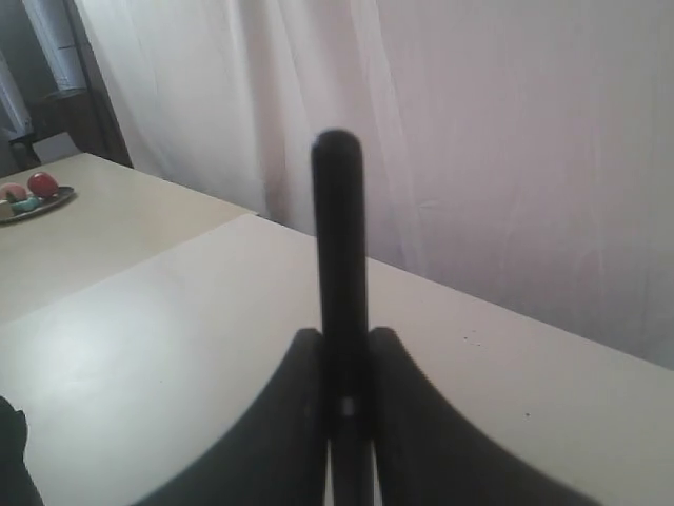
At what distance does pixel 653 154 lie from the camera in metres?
0.539

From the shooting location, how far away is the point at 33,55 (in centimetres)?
256.4

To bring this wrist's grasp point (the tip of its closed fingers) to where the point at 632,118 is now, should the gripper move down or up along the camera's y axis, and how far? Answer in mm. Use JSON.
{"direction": "up", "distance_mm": 148}

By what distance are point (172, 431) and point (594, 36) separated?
61.3 centimetres

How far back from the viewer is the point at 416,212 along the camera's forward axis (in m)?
0.849

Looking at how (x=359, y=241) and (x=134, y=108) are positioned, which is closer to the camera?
(x=359, y=241)

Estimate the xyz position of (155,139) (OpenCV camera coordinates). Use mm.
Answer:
(-590, -294, 1704)

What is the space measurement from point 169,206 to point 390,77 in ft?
2.495

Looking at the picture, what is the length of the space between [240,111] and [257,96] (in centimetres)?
9.3

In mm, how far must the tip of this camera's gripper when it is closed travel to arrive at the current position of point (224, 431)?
495

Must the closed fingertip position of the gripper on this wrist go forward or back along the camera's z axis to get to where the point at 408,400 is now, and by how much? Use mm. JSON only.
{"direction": "back", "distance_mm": 35}

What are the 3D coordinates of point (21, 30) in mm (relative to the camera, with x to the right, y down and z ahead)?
(-1510, -958, 2512)

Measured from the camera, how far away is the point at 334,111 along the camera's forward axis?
0.923 meters

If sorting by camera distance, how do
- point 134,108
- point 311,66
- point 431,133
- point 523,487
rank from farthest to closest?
point 134,108, point 311,66, point 431,133, point 523,487

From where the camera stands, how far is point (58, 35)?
2518mm

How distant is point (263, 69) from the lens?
1053 millimetres

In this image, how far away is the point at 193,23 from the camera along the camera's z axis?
1.209 meters

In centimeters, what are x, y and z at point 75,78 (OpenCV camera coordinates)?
(-129.4, -74.9, 260.1)

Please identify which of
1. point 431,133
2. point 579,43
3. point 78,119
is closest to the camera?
point 579,43

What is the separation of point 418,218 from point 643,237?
340mm

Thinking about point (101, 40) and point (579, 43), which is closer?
point (579, 43)

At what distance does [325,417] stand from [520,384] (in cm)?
52.1

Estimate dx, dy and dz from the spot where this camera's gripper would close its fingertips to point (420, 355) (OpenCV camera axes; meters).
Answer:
(0.102, 0.121, 0.517)

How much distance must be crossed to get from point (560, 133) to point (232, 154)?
86.9 cm

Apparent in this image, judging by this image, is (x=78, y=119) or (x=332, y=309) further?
(x=78, y=119)

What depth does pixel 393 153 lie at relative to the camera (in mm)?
842

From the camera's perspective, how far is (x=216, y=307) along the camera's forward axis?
2.663 ft
